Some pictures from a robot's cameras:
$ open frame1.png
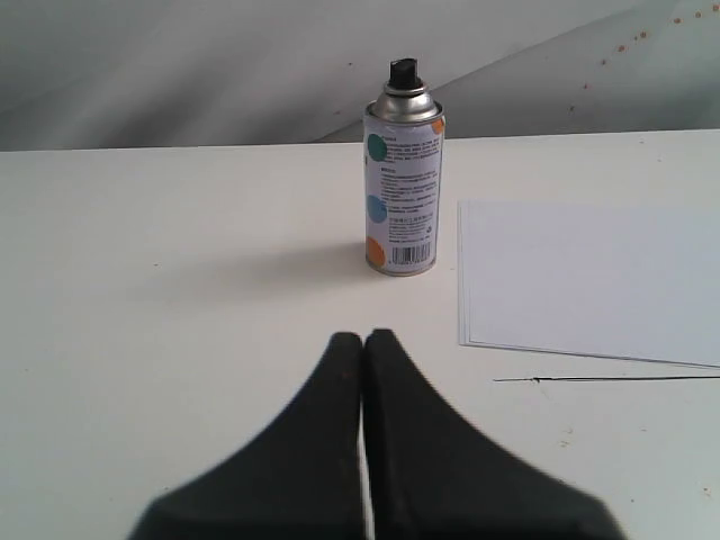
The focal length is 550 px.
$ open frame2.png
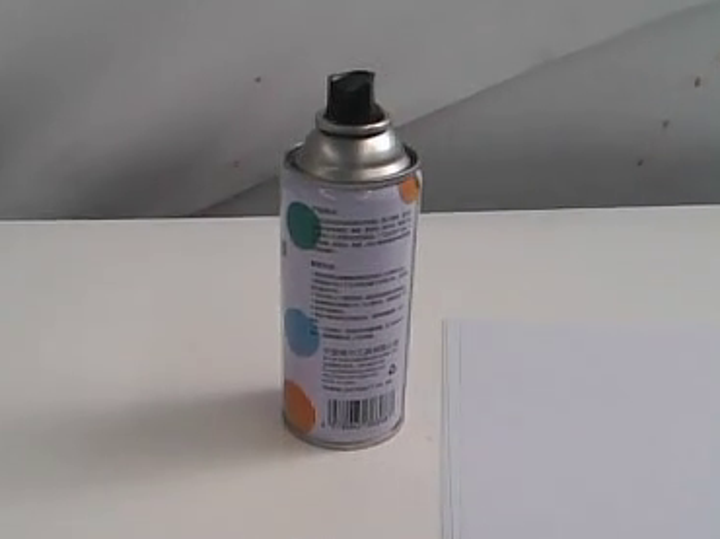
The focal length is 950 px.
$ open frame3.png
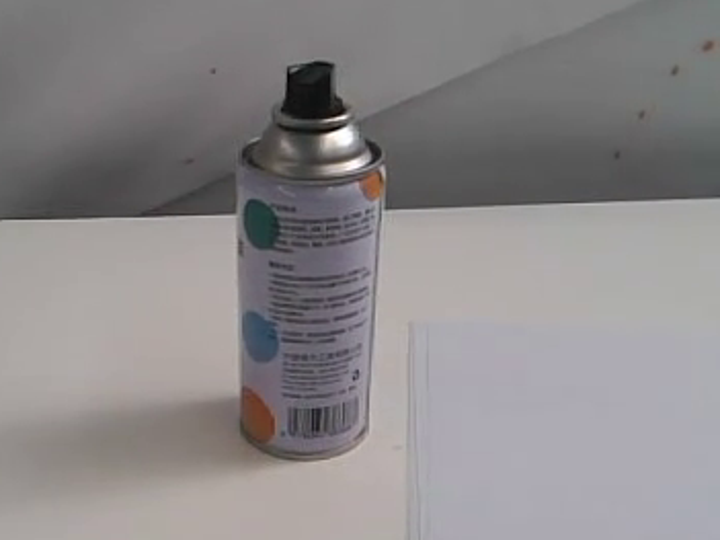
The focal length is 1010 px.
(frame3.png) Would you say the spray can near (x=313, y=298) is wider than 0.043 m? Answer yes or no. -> yes
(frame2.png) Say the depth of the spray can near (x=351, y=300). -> about 0.409 m
